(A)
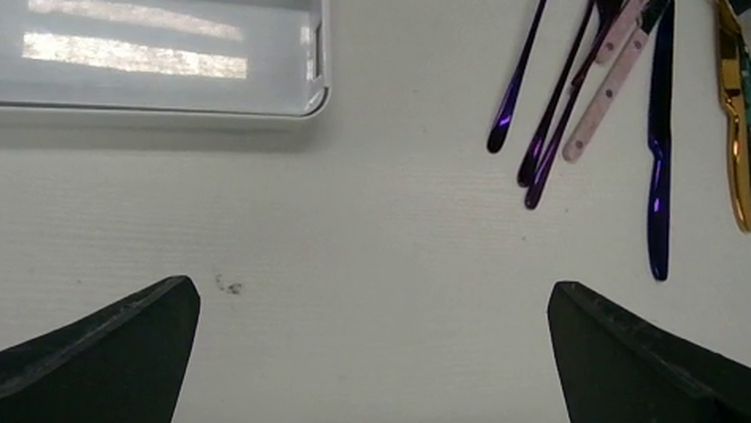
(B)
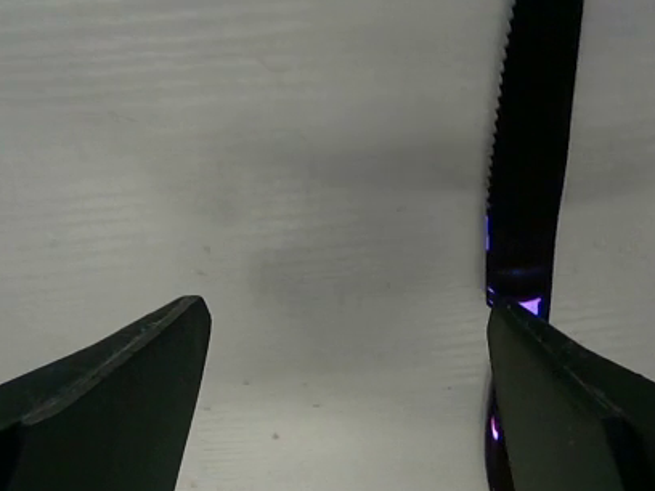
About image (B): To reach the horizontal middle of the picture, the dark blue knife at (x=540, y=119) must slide left.
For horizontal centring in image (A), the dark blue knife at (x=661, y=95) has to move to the left.
